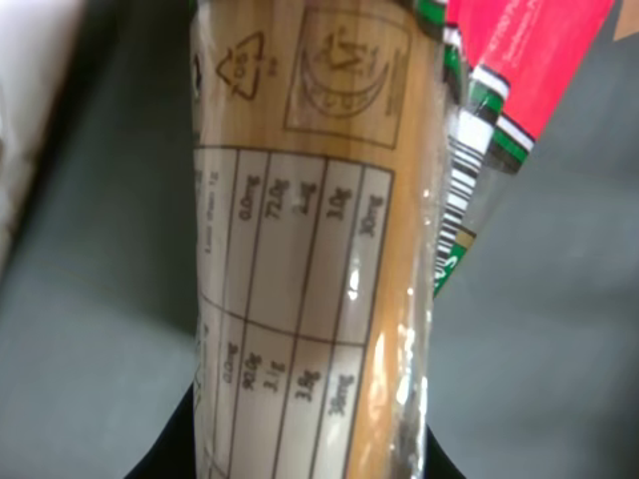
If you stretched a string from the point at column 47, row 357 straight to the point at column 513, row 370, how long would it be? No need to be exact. ~12 centimeters
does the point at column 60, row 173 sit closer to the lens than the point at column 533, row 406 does Yes.
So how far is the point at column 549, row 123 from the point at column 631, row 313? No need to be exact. approx 5 centimeters
